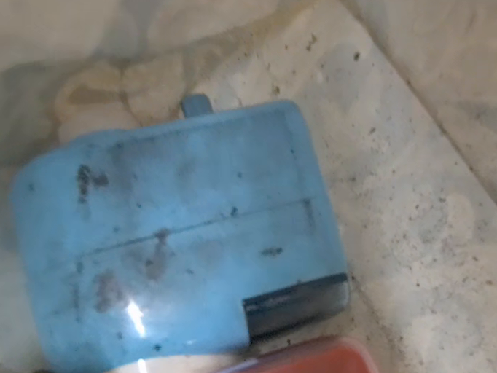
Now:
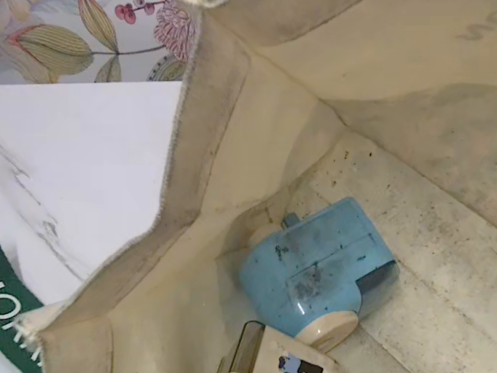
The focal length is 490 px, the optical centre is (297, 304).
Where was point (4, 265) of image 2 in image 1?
out of view
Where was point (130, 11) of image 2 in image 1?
out of view
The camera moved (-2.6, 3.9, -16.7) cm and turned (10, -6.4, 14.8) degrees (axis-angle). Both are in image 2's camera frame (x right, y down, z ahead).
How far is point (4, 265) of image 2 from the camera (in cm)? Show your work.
In image 1: out of view, so can't triangulate
Estimated depth ≈ 30.7 cm
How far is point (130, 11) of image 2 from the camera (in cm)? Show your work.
In image 1: out of view, so can't triangulate
Estimated depth ≈ 49.0 cm
